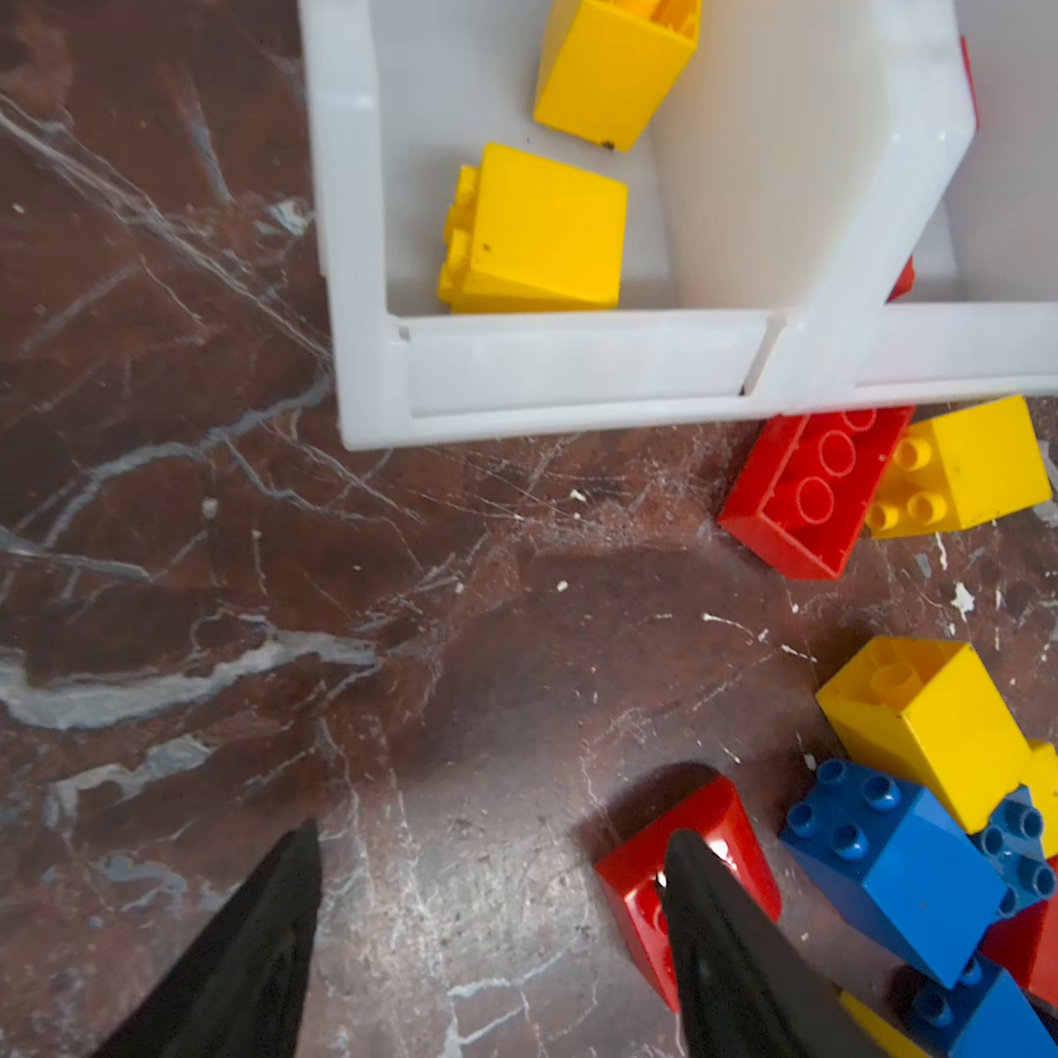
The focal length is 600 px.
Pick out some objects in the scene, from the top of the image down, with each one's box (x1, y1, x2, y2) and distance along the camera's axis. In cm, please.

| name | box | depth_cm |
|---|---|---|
| yellow toy block | [534, 0, 702, 152] | 15.8 |
| white plastic divided bin | [300, 0, 974, 448] | 14.2 |
| yellow toy block | [438, 145, 629, 313] | 14.4 |
| yellow toy block | [868, 397, 1053, 540] | 17.5 |
| red toy block | [719, 407, 914, 580] | 17.8 |
| yellow toy block | [816, 637, 1032, 833] | 16.4 |
| blue toy block | [780, 760, 1006, 986] | 15.6 |
| red toy block | [595, 776, 781, 1013] | 15.8 |
| blue toy block | [972, 786, 1057, 919] | 18.2 |

